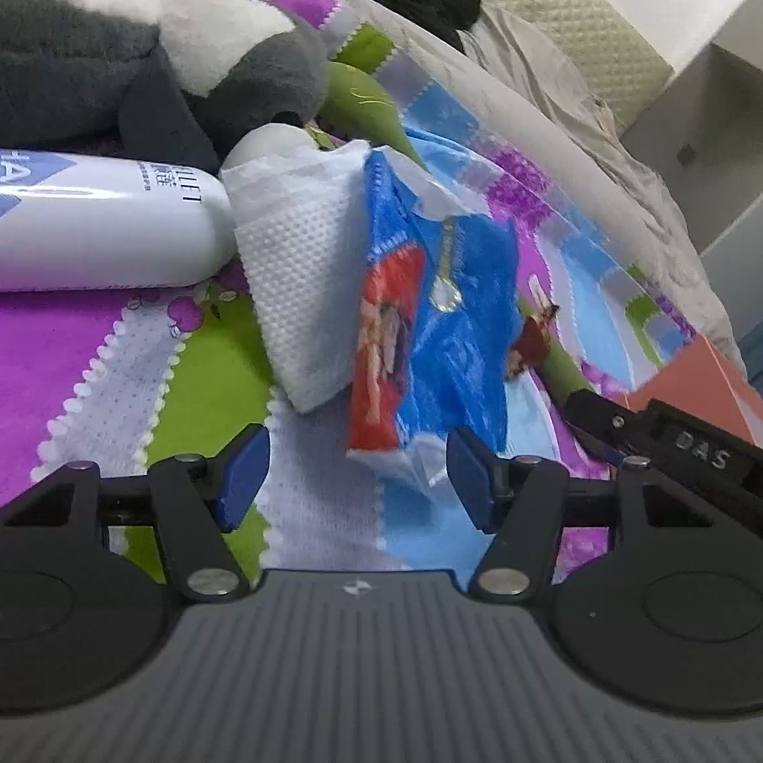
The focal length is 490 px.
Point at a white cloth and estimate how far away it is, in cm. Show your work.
Pixel: (300, 221)
Edges: (293, 152), (346, 385)
Span in the image = sqrt((346 - 293)^2 + (385 - 152)^2) = 239 px
Physical span: about 11.0 cm
Depth = focal length * physical span / span in the image = 490 * 11.0 / 239 = 22.6 cm
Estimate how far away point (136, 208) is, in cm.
18.5
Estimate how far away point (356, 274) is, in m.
0.224
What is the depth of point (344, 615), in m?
0.052
